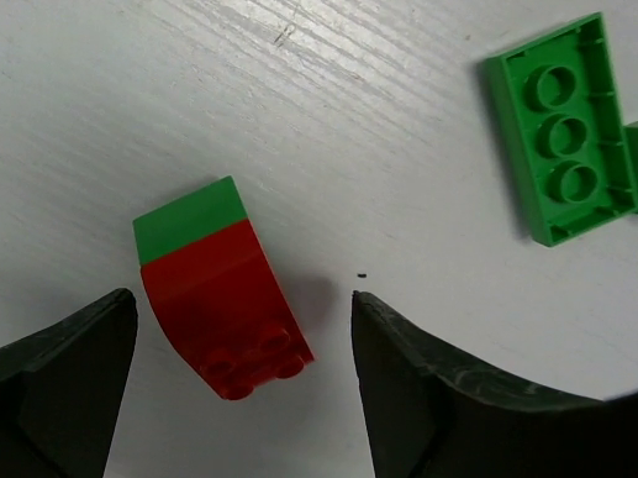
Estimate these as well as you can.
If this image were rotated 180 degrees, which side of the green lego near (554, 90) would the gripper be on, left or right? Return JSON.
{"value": "right"}

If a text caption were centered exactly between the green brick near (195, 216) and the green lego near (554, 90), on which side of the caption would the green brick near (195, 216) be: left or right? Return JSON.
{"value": "left"}

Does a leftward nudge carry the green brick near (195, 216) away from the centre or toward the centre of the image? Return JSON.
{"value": "away from the centre"}

